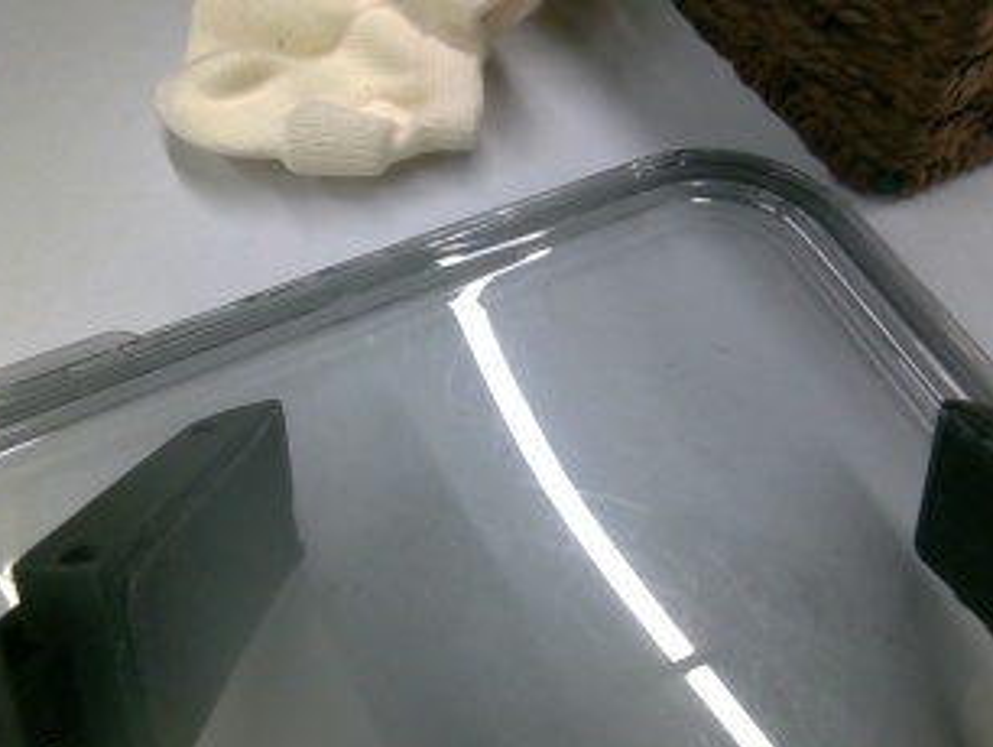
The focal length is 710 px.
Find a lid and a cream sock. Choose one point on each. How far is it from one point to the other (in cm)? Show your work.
Lid: at (611, 388), depth ≈ 11.8 cm
Cream sock: at (329, 86), depth ≈ 14.0 cm
Offset in the image plane ≈ 8.1 cm
Depth offset = 14.0 - 11.8 = 2.2 cm
Total distance = sqrt(offset in the image plane^2 + depth offset^2) = sqrt(8.1^2 + 2.2^2) = 8.4 cm
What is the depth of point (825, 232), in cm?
13.1
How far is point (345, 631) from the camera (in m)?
0.100
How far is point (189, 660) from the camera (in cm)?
6.5
